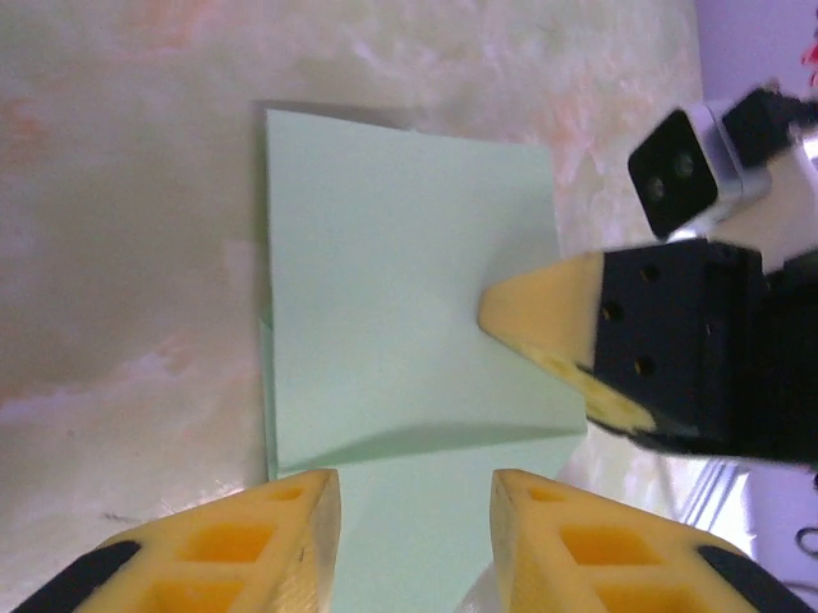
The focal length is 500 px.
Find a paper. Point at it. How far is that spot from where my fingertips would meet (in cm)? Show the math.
Where the fingertips would meet: pixel (414, 463), depth ≈ 9.5 cm
Paper: pixel (396, 224), depth ≈ 16.5 cm
Forward = object depth − fingertip depth = 16.5 − 9.5 = 7.0 cm
Right of the fingertips ≈ -0.5 cm
Down from the fingertips ≈ -5.7 cm
Distance = √(forward² + right² + down²) = √(7.0² + (-0.5)² + (-5.7)²) = 9.0 cm
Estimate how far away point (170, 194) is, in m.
0.128
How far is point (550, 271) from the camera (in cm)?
15.4
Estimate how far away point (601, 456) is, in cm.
30.7
